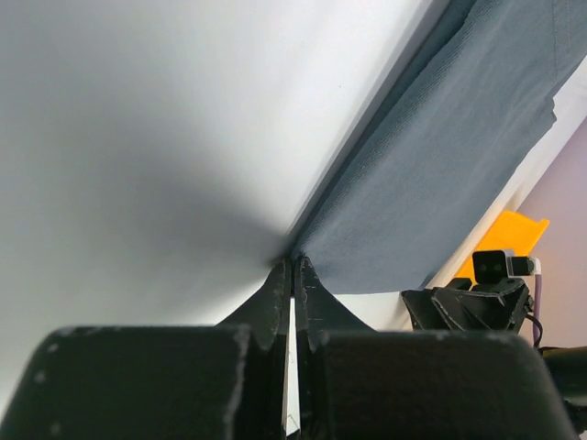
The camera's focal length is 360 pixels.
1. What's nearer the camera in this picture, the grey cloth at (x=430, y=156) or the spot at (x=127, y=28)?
spot at (x=127, y=28)
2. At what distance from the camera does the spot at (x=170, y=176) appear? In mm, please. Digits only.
92
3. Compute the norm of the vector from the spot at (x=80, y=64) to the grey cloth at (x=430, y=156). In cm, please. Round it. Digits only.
17
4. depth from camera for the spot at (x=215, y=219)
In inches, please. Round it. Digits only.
4
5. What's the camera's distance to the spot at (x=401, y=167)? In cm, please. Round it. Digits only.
17
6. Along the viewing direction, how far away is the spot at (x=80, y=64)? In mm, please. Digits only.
65
